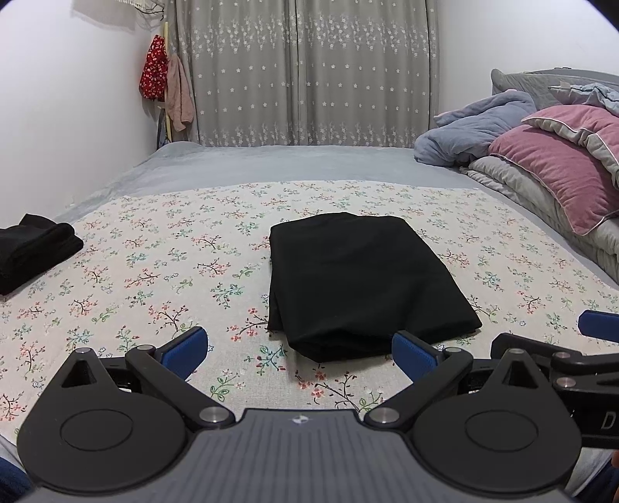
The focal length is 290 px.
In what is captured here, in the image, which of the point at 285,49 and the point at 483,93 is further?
the point at 285,49

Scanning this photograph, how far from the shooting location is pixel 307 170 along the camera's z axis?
85.5cm

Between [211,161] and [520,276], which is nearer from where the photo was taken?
[520,276]

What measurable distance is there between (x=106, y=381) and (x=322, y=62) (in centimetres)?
240.3

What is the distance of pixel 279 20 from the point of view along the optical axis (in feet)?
5.38

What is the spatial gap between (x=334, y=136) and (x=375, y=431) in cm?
237.3

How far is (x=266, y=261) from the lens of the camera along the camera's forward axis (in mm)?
390

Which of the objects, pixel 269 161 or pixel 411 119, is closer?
pixel 269 161

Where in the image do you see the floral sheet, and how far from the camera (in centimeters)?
(155, 271), 37.5 centimeters

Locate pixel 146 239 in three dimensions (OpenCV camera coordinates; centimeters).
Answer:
(-27.1, -4.7, 46.1)

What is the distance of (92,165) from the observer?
137.3 centimetres

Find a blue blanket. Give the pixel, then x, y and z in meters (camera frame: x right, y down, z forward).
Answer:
(480, 131), at (0.674, -0.502, 0.843)

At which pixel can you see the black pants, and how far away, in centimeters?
(360, 279), 33.4 centimeters

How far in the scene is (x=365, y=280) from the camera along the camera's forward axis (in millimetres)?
330

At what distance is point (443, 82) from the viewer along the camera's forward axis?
5.932ft

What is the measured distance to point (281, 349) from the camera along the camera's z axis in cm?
25.9

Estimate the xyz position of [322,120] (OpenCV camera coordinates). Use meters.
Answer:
(0.179, -1.149, 2.084)

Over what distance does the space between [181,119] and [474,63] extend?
88.91 inches

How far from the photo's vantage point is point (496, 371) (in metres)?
0.07

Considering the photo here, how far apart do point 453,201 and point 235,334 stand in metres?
0.59
